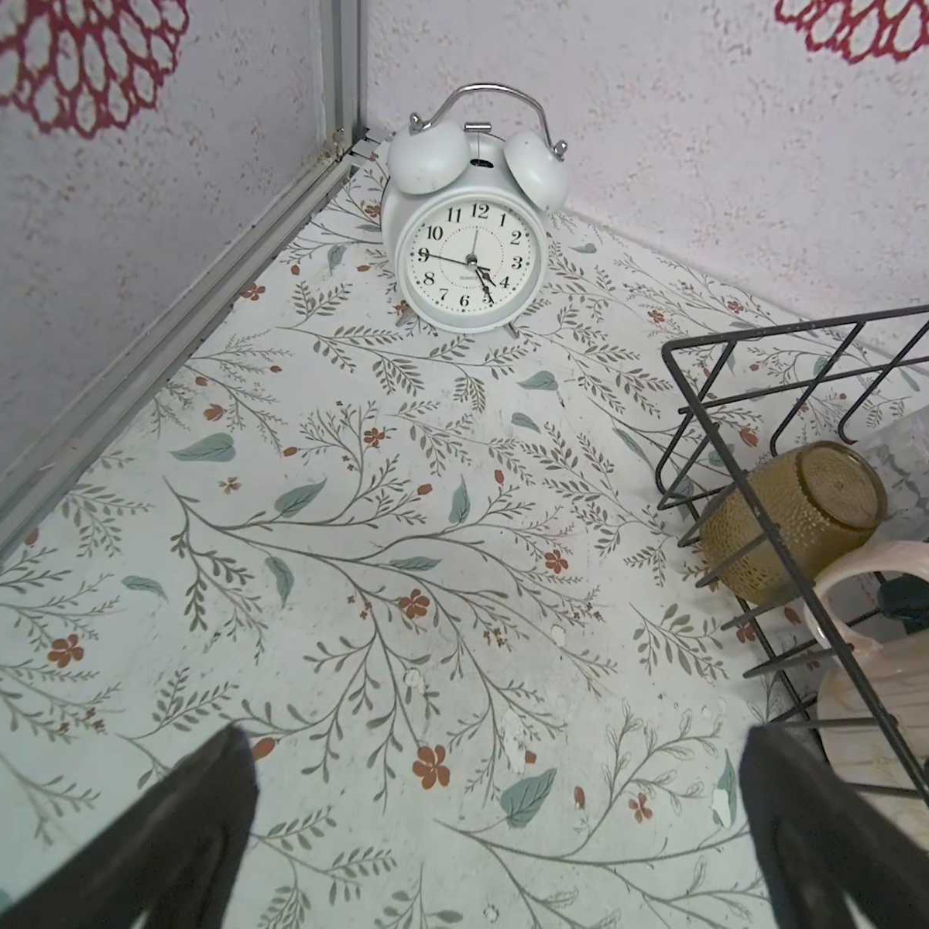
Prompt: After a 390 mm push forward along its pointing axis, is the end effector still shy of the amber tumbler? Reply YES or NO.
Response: NO

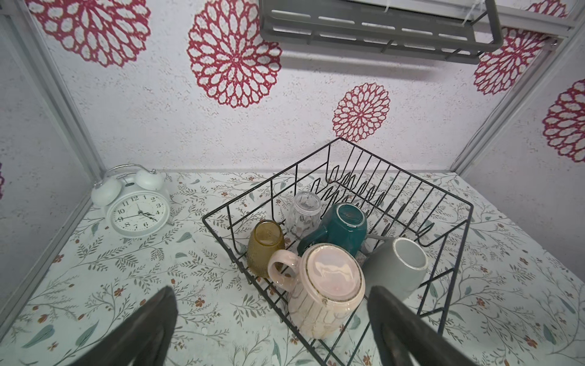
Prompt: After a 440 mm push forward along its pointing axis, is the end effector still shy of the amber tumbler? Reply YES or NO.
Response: NO

